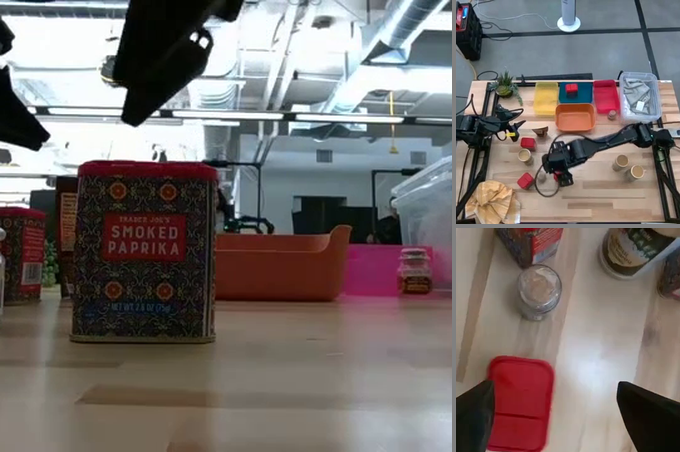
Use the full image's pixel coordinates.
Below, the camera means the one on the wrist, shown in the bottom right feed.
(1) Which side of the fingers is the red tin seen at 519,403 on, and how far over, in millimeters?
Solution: Left: 23 mm
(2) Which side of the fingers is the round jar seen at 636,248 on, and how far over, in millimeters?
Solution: Right: 74 mm
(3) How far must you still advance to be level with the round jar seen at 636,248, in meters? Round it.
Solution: 0.11 m
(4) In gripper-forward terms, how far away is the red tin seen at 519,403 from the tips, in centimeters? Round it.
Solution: 3 cm
